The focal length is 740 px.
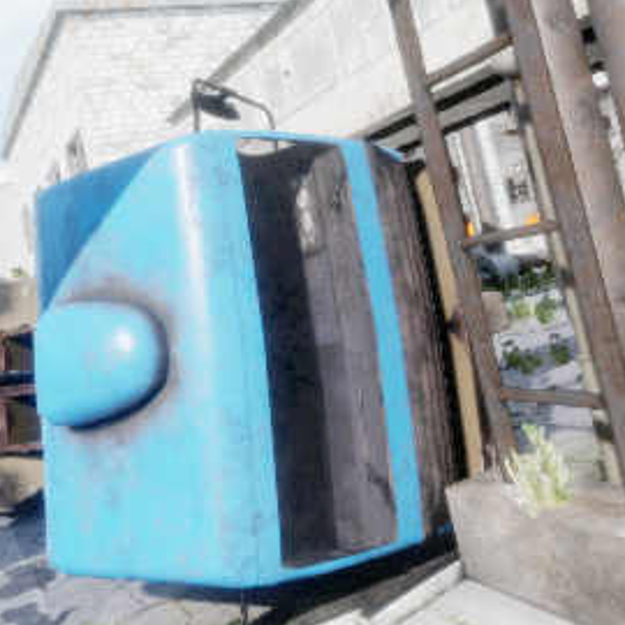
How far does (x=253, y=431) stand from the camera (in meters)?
4.63

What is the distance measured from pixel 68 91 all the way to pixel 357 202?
64.1 feet

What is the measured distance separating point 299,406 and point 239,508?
184 centimetres

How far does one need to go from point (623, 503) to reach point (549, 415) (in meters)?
4.55

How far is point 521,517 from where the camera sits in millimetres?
4669

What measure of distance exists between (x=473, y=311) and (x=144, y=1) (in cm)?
1993

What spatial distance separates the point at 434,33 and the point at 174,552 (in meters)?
9.13

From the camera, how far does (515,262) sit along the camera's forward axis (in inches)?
1018

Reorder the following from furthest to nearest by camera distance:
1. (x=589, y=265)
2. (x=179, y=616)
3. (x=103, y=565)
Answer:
(x=179, y=616) → (x=103, y=565) → (x=589, y=265)

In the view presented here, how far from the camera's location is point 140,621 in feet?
18.9

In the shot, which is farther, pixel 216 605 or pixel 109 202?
pixel 216 605

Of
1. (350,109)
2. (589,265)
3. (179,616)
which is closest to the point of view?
(589,265)

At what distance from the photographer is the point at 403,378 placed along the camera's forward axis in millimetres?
5410

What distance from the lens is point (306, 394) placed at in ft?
20.7

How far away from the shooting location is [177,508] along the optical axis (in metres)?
4.65

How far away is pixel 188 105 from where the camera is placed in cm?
2064

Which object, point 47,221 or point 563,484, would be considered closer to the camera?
point 563,484

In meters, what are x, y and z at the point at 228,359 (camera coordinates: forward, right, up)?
(4.60, -0.53, -0.26)

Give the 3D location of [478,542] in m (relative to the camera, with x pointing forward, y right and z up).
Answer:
(5.12, 1.05, -1.44)

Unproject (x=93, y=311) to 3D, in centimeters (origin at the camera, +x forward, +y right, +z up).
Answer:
(476, -142, 3)

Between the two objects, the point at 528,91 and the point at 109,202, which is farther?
the point at 109,202

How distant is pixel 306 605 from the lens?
215 inches

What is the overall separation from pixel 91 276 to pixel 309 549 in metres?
2.44
